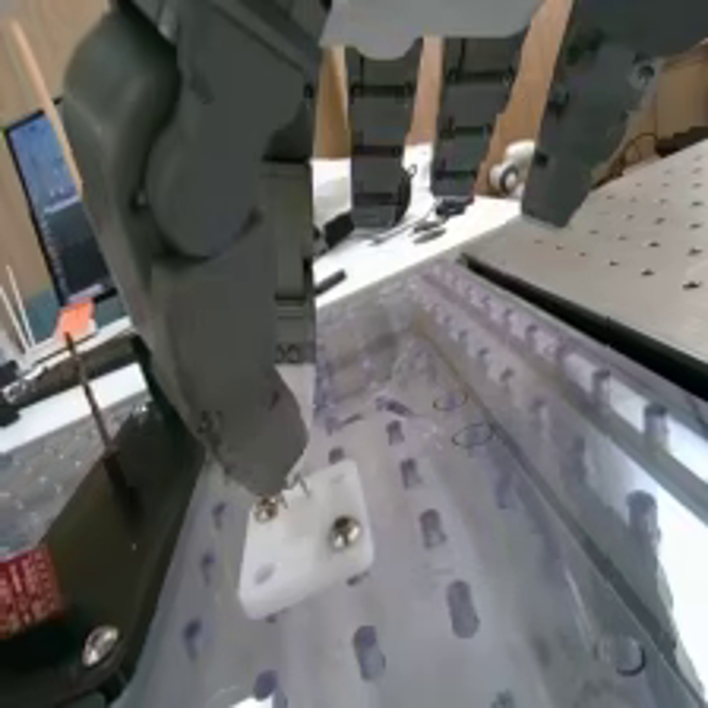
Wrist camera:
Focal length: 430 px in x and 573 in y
How far into the scene is the monitor @ (61,213), counting from the camera? Roughly is fine.
approx. 94 centimetres
what is distance of the spot at pixel (485,573) to the camera
Roughly is fine.
approx. 11 centimetres
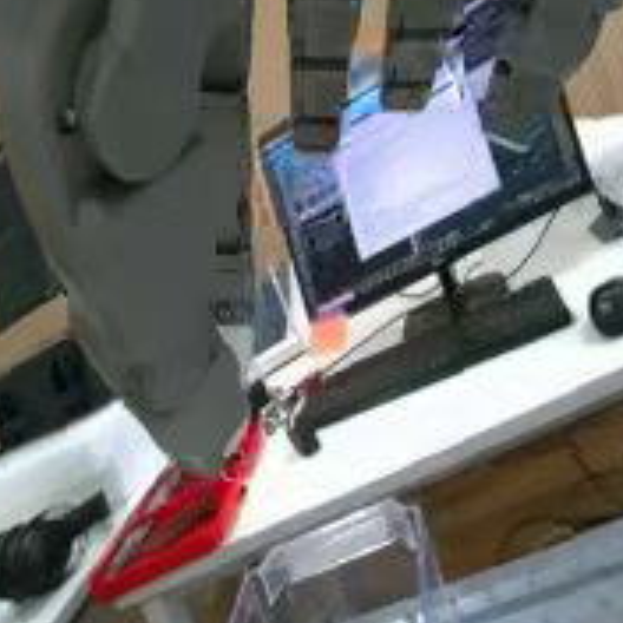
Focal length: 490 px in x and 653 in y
How far into the scene is the white table @ (313,497), counting from the camera? Roughly is fine.
approx. 62 centimetres
what is distance of the spot at pixel (610,192) to the camera
Roughly is fine.
approx. 90 centimetres
